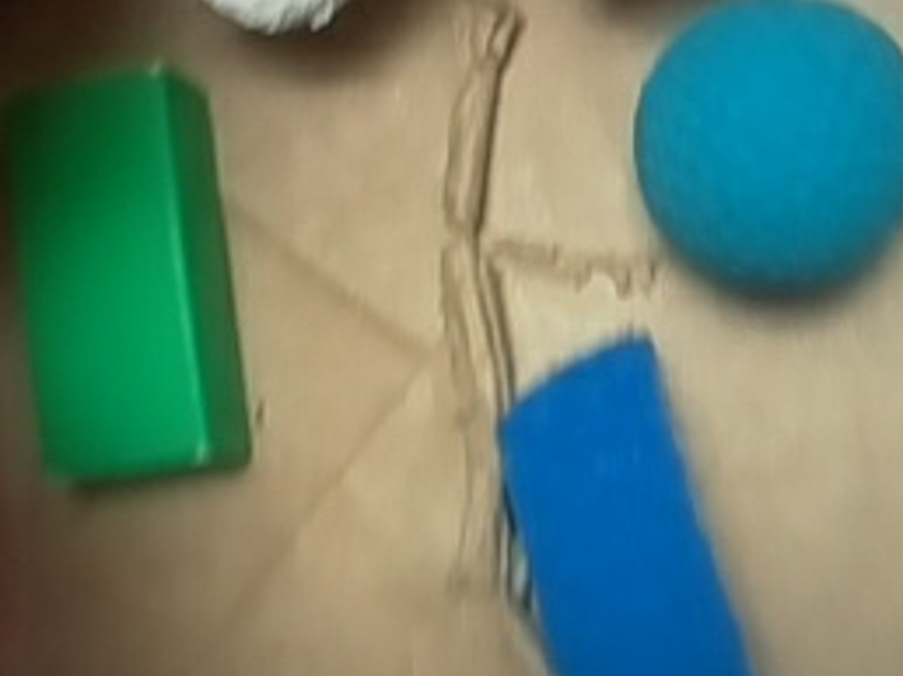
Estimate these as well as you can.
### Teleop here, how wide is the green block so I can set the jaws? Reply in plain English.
The true width of the green block is 3.4 centimeters.

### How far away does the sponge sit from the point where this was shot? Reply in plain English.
The estimated depth of the sponge from the camera is 16.3 centimeters.

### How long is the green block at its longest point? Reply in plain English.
The true length of the green block, not its pixel size, is 6.5 centimeters.

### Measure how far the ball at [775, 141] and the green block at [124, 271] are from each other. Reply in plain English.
The straight-line distance between the ball and the green block is 10.3 centimeters.

